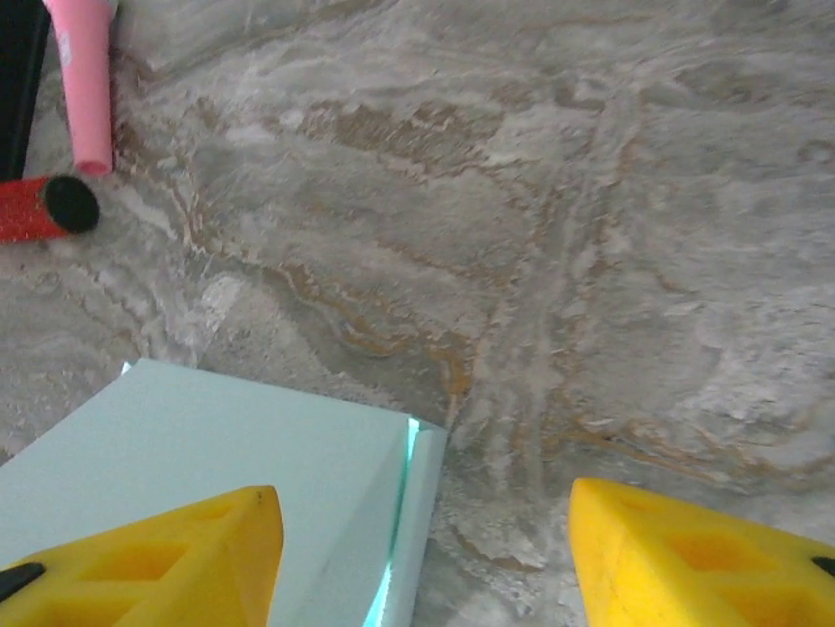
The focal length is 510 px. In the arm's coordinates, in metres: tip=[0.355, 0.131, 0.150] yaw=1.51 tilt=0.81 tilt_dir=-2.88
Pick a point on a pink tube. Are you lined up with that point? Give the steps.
Pink tube: at (80, 20)
Going straight down, the gripper lands at: (527, 489)
Gap right in the image: about -0.271 m
Gap up in the image: about 0.311 m
Image right, in the arm's axes = (cos(yaw), sin(yaw)) = (cos(1.51), sin(1.51)) = (0.061, 0.998)
Image up, in the arm's axes = (-sin(yaw), cos(yaw)) = (-0.998, 0.061)
Move = gap right * image right + gap up * image up = -0.271 * (0.061, 0.998) + 0.311 * (-0.998, 0.061) = (-0.327, -0.251) m
Target = tip + move = (0.355, 0.131) + (-0.327, -0.251) = (0.028, -0.120) m
Distance to move = sqrt((-0.327)^2 + (-0.251)^2) = 0.412 m
Lined up (within 0.02 m)? 0.412 >= 0.02, so no
